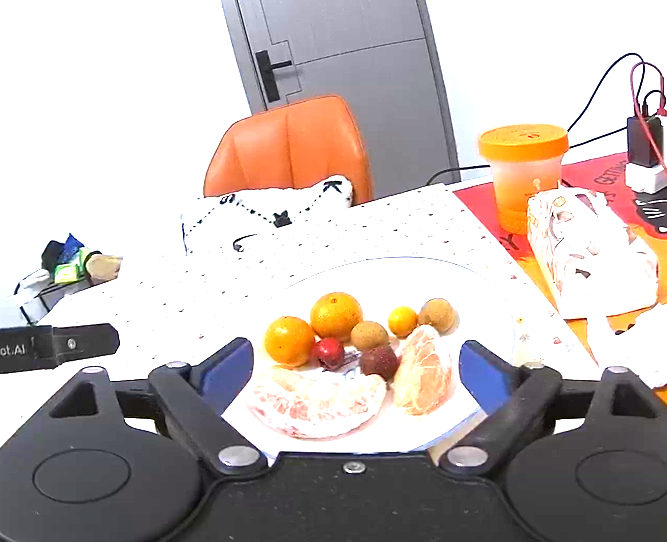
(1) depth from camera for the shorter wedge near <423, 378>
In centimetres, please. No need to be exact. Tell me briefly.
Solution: Its depth is about 23 centimetres.
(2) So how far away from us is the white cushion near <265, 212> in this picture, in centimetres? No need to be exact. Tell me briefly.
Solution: 91 centimetres or so.
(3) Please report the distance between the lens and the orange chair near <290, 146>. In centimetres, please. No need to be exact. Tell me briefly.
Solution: About 98 centimetres from the camera.
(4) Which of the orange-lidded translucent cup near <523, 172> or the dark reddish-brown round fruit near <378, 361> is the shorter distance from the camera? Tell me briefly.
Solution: The dark reddish-brown round fruit is nearer the lens.
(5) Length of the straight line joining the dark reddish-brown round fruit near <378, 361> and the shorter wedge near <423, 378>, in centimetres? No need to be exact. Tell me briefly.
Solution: About 4 centimetres apart.
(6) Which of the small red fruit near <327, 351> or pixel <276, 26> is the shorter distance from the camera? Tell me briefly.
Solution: That's the small red fruit near <327, 351>.
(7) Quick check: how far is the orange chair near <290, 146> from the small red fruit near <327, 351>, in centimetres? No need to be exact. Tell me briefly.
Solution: Approximately 81 centimetres.
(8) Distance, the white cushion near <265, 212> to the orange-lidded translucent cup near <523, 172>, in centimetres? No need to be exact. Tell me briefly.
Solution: I'd say 66 centimetres.
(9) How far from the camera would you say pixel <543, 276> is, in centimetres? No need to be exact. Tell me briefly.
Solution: 31 centimetres, roughly.
